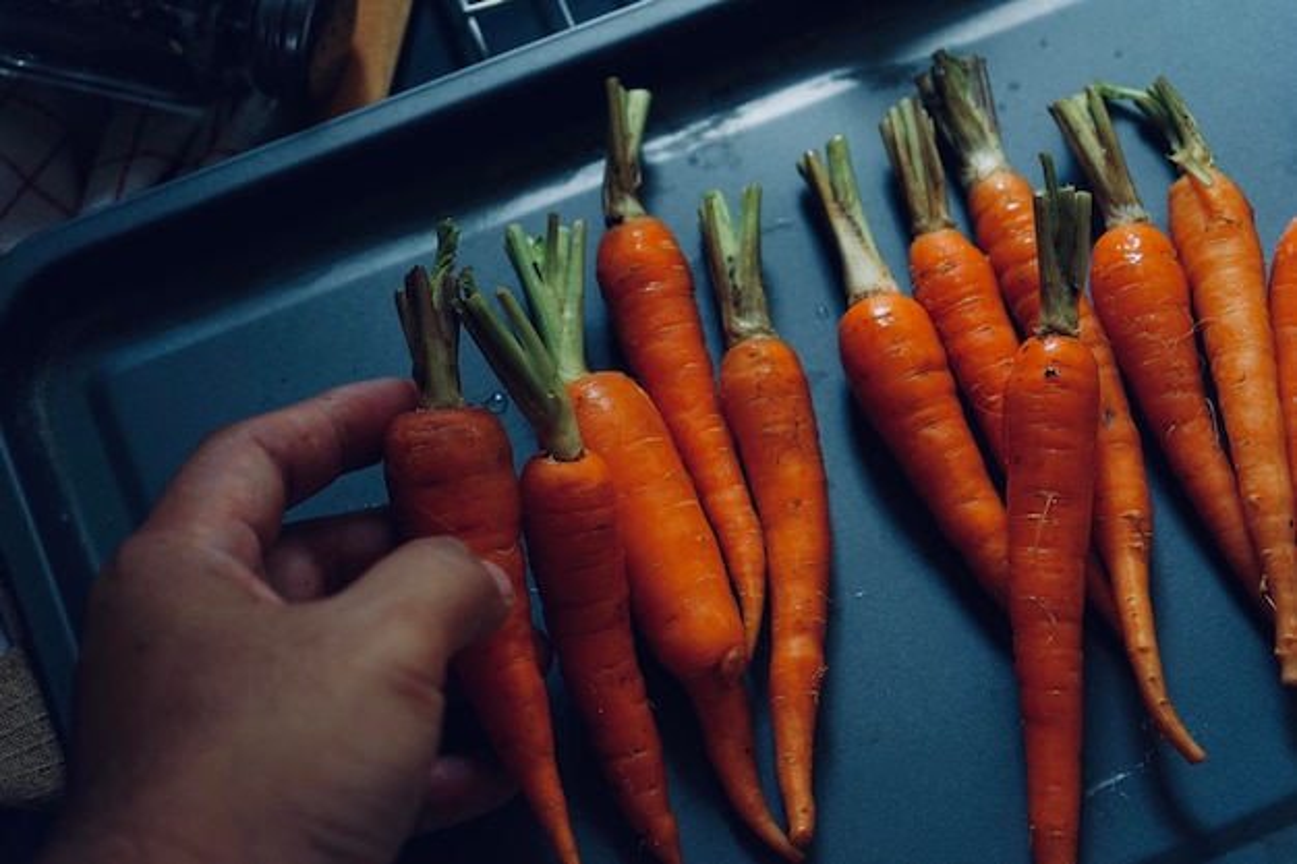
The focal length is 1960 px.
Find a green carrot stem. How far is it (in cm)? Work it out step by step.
Location: (434, 324)
Endpoints: (434, 407), (438, 224)
Apparent span = √((438 − 434)² + (407 − 224)²) = 183 px
Actual span ≈ 4.8 cm
Distance from the camera = focal length × actual span / apparent span = 1960 × 4.8 / 183 = 51.4 cm
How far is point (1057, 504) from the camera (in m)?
0.525
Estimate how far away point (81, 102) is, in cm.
62.6
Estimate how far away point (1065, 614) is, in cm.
52.2
